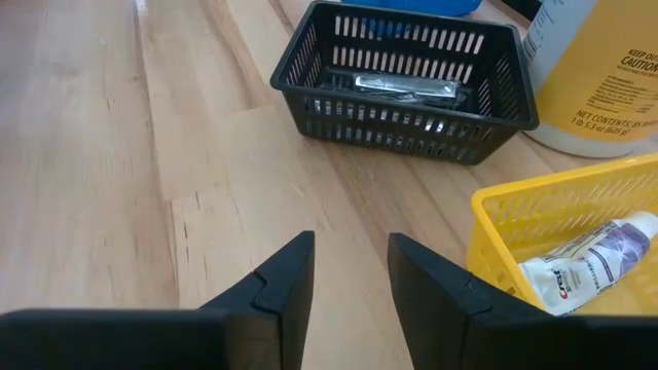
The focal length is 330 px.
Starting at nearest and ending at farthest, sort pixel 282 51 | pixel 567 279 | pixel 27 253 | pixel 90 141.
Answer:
pixel 567 279 → pixel 27 253 → pixel 90 141 → pixel 282 51

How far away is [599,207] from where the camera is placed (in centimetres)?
18.1

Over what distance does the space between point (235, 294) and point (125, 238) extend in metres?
0.168

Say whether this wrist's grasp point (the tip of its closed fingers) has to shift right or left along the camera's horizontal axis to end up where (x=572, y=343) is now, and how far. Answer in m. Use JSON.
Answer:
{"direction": "right", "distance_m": 0.018}

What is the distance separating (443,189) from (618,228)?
0.094 m

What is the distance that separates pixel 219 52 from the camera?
1.015 ft

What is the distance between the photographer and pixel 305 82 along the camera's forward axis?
0.247 m

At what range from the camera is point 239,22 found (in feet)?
1.121

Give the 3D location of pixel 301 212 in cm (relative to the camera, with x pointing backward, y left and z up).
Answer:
(-21.0, 1.5, -1.5)

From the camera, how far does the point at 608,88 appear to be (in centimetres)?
19.8

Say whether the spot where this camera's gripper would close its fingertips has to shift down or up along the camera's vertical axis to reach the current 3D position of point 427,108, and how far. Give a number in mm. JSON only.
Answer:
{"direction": "up", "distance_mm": 64}

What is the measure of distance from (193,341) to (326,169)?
0.198 meters

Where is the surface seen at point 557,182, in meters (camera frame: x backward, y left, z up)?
(-0.155, -0.108, 0.002)

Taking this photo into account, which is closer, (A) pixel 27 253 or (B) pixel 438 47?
(A) pixel 27 253

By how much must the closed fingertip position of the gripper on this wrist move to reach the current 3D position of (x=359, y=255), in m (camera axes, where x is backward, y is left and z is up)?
(-0.084, -0.008, -0.021)

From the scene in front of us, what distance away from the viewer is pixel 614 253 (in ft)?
0.564

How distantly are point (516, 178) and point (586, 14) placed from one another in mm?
102

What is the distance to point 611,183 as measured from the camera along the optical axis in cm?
16.7

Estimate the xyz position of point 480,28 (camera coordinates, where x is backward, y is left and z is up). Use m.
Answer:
(-0.247, -0.115, 0.119)

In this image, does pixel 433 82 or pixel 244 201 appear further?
pixel 433 82

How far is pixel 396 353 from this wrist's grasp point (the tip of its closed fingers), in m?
0.086

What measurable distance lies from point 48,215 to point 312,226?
0.164 m

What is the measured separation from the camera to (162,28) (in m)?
0.334

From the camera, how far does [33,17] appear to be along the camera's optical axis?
34.0 cm

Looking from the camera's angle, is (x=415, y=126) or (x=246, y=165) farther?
(x=246, y=165)

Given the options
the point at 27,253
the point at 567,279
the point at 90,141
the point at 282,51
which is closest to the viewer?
the point at 567,279

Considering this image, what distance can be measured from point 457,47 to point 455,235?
0.500 ft
